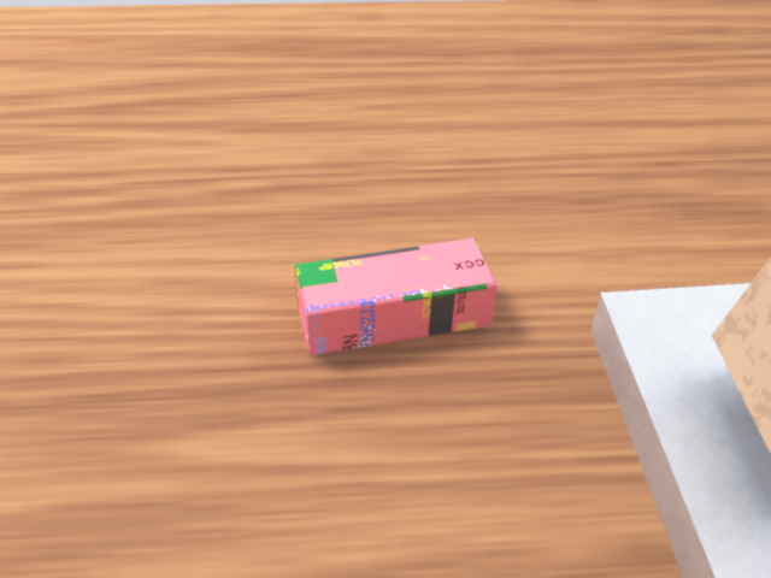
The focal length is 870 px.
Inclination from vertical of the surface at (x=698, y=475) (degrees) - 90°
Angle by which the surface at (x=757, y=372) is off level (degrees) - 76°
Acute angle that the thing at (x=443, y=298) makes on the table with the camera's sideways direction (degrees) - 14°
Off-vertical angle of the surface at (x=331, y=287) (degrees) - 90°
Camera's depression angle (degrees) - 44°
